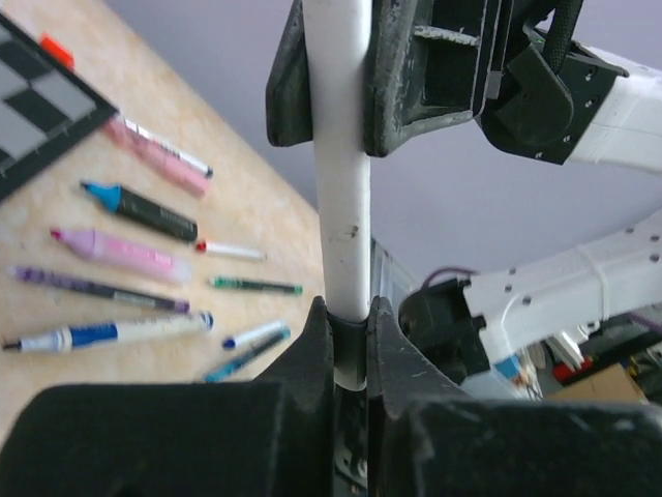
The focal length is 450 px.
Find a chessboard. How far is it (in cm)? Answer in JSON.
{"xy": [5, 109], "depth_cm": 30.1}
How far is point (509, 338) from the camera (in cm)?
38.3
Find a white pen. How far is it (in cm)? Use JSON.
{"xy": [66, 339], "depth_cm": 25.6}
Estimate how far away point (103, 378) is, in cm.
27.4
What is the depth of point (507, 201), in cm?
68.2
